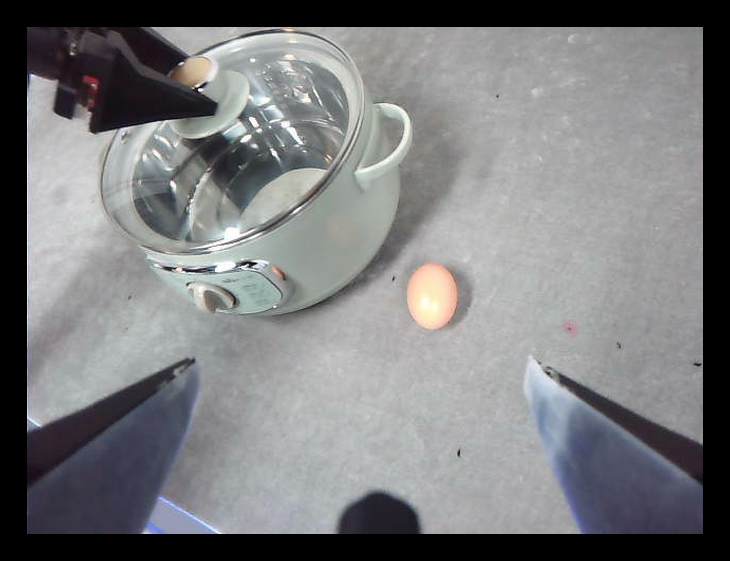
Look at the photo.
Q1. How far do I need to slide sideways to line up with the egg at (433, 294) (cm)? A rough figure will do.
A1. right: 5 cm

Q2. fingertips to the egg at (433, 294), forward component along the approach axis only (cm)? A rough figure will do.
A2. 24 cm

